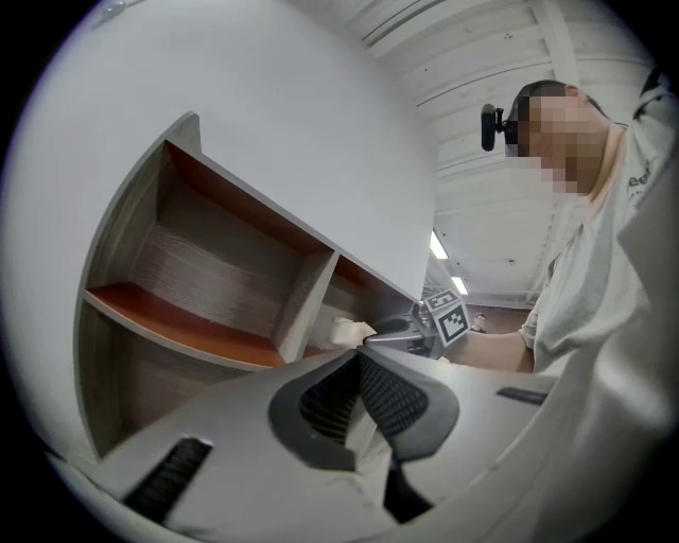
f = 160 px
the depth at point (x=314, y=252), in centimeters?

32.1 cm

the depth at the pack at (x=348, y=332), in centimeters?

27.9 cm

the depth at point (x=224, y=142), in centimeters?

23.9 cm

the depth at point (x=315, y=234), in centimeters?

24.4 cm

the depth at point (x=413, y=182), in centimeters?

74.3 cm

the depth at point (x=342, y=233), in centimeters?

44.9 cm

